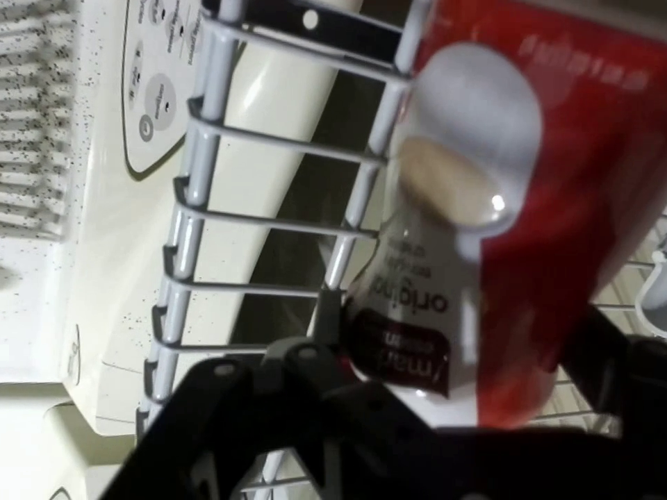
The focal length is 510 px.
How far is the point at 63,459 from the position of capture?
50.5 centimetres

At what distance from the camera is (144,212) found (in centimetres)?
37.1

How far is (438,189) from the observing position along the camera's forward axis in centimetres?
12.1

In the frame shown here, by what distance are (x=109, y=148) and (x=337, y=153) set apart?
0.989ft

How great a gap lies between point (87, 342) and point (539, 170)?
0.445 m

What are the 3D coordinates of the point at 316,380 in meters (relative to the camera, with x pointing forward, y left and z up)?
(0.110, 0.004, -0.028)

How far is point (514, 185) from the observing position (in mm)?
114

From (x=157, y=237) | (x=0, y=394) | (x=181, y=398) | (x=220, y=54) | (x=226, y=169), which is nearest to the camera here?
(x=181, y=398)

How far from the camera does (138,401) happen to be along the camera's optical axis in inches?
18.50

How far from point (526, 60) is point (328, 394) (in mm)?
79

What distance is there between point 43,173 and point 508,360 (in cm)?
41.2

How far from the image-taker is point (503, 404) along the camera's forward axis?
0.454ft

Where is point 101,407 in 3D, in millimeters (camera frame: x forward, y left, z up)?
(462, 205, -140)

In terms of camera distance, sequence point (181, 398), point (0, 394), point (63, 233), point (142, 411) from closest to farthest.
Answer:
point (181, 398) < point (142, 411) < point (63, 233) < point (0, 394)

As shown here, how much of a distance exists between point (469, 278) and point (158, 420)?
0.076 m

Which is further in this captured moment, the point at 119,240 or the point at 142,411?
the point at 119,240

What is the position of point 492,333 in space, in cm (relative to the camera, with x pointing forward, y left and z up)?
(12.9, -4.1, -2.2)

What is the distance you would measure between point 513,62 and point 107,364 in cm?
43.2

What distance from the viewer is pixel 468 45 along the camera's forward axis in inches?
4.28

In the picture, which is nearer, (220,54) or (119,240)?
(220,54)

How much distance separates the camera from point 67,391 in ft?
1.645

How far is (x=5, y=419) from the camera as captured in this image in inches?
20.59

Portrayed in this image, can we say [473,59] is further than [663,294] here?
No
